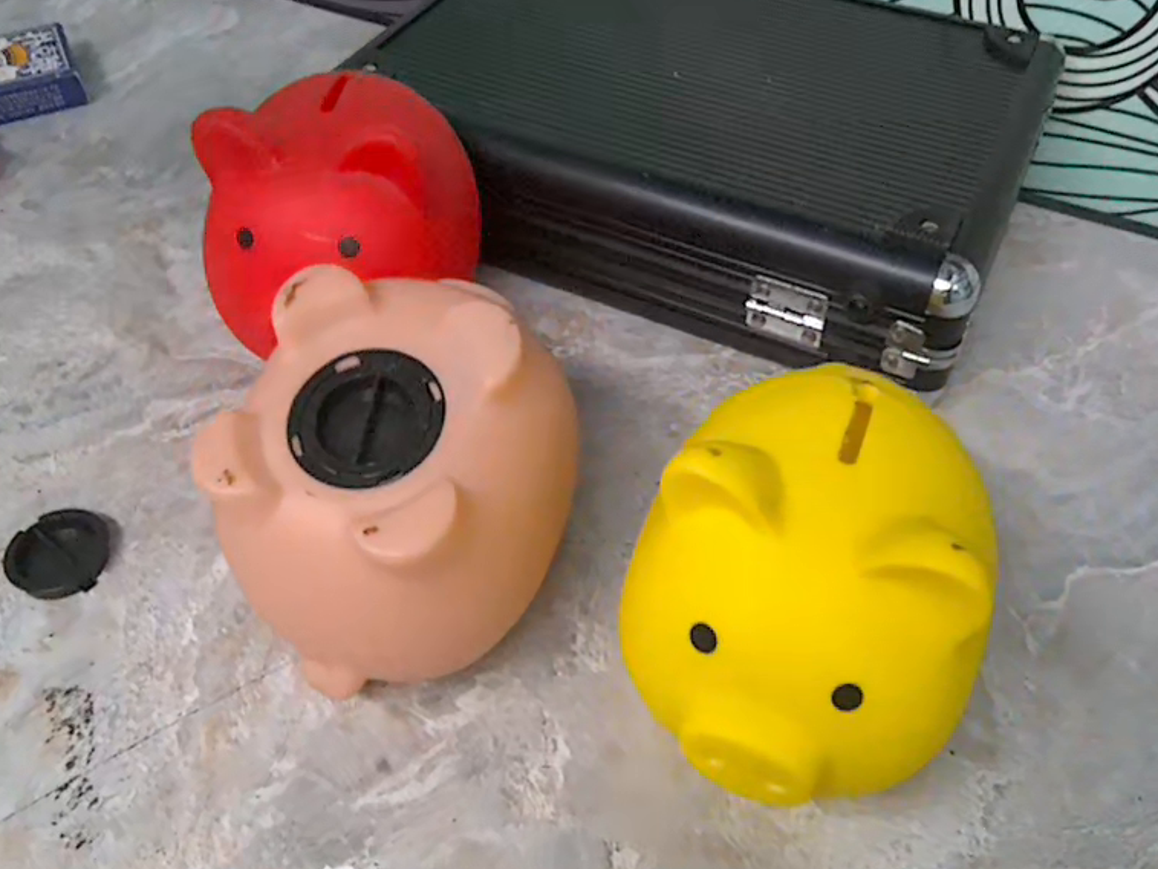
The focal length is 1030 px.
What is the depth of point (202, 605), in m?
0.356
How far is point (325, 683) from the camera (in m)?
0.308
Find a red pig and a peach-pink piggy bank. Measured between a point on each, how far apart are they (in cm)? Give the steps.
Red pig: at (337, 172), depth ≈ 35.5 cm
Peach-pink piggy bank: at (387, 471), depth ≈ 27.5 cm
Difference in the image plane ≈ 10.2 cm
Depth difference = 35.5 − 27.5 = 8.0 cm
Total distance = √(difference in the image plane² + depth difference²) = √(10.2² + 8.0²) = 13.0 cm
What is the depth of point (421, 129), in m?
0.387
